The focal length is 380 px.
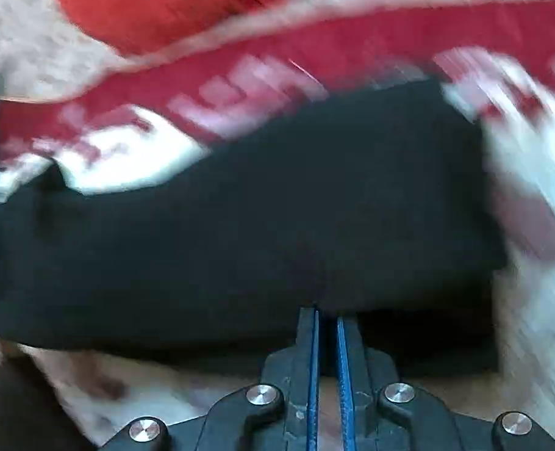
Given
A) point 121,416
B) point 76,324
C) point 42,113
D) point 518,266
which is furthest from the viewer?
point 42,113

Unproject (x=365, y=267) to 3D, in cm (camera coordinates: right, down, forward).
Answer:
(2.9, 1.4, 12.3)

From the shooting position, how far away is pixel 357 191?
134mm

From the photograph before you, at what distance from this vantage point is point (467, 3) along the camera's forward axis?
198mm

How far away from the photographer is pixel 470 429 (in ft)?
0.212

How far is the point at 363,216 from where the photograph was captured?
0.130 m

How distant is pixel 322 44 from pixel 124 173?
178mm

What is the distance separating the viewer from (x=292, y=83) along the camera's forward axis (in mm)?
229

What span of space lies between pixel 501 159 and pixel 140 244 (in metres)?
0.172

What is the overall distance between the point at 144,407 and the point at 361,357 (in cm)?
16.4

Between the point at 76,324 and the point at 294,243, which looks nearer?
the point at 294,243

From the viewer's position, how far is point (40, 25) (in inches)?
22.44

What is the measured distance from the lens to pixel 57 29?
561 millimetres

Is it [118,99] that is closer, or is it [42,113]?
[118,99]

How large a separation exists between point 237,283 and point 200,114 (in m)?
0.163

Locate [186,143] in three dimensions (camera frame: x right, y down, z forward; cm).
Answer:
(-6.5, -5.7, 25.8)

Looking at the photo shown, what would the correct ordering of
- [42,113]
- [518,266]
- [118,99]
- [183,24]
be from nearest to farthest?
[518,266], [118,99], [183,24], [42,113]

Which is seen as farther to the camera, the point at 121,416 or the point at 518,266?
the point at 121,416

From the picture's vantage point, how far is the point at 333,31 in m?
0.241

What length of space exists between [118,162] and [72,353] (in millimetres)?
156

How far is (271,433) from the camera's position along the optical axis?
7.1 centimetres

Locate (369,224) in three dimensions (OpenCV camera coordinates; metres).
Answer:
(0.032, 0.000, 0.128)

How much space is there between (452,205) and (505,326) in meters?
0.053
